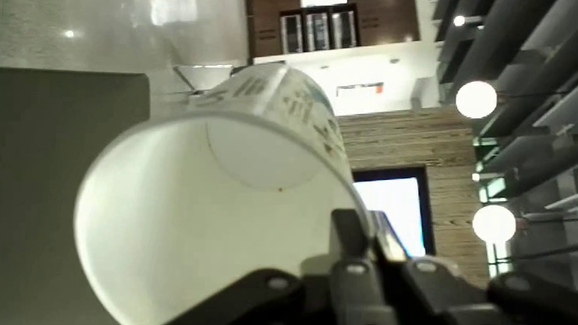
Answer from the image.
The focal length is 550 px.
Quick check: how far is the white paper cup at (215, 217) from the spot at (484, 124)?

562 centimeters

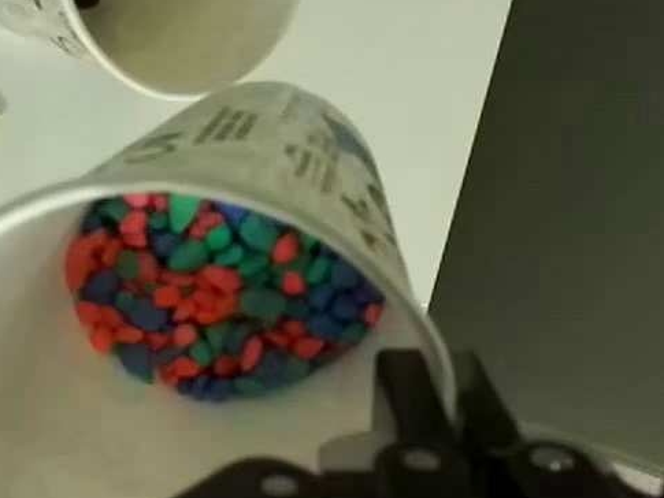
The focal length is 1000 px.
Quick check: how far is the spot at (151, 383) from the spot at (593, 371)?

58 centimeters

